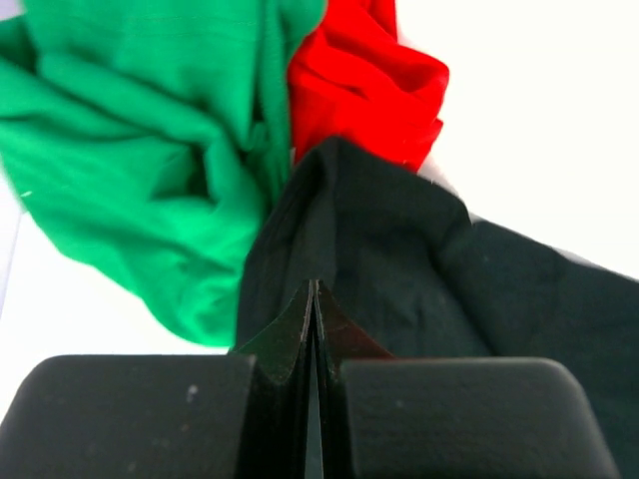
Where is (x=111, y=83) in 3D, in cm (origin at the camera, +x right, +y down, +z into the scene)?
(-10.5, -8.0, 19.6)

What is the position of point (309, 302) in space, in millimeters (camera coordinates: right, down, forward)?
(-3, 19, 120)

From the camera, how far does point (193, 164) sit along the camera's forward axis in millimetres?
201

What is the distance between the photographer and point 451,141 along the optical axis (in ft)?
0.762

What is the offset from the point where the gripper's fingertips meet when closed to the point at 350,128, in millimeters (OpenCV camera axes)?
(18, -74, 42)

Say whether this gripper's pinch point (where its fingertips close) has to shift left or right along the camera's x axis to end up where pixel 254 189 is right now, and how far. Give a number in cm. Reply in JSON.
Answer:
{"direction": "left", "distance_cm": 3.0}

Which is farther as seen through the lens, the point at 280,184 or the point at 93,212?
the point at 93,212

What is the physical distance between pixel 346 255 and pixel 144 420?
0.210m

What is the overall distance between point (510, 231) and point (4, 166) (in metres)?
0.325

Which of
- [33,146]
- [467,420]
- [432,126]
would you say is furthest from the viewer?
[33,146]

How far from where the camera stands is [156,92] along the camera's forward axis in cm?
19.1

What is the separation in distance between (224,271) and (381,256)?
9.4 centimetres

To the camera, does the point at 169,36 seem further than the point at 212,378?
Yes

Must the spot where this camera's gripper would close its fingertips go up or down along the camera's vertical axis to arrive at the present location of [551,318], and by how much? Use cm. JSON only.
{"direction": "down", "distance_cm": 3.1}

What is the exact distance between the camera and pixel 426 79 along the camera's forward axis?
0.645 ft

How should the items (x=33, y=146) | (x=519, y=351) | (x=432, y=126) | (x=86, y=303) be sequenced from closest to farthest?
(x=432, y=126), (x=33, y=146), (x=519, y=351), (x=86, y=303)

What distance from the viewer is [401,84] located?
201mm

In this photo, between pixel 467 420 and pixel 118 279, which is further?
pixel 118 279

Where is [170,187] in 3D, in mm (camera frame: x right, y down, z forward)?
(-72, -26, 187)

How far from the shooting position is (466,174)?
236 mm

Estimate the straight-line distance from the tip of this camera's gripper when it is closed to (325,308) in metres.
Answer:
0.036

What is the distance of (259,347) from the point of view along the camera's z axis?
85mm

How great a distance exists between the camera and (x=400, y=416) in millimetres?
31

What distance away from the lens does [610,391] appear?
254 millimetres

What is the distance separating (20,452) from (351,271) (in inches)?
8.58

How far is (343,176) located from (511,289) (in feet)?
0.448

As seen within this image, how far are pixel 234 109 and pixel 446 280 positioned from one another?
162mm
